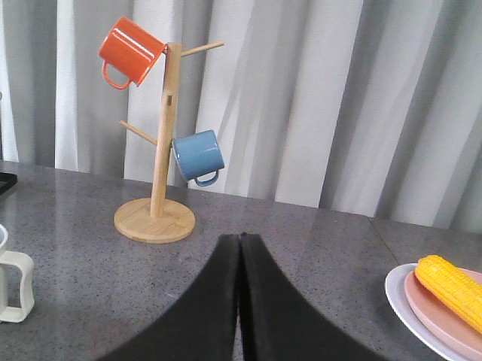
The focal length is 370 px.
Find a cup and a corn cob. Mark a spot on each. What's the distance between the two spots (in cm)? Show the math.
Cup: at (196, 152), depth ≈ 55.4 cm
Corn cob: at (459, 292), depth ≈ 46.8 cm
Difference in the image plane ≈ 38.8 cm
Depth difference = 55.4 - 46.8 = 8.6 cm
Total distance = √(difference in the image plane² + depth difference²) = √(38.8² + 8.6²) = 39.7 cm
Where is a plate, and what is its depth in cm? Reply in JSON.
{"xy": [395, 278], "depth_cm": 52.7}
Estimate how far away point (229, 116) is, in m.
0.694
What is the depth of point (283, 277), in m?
0.088
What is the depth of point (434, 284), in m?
0.495
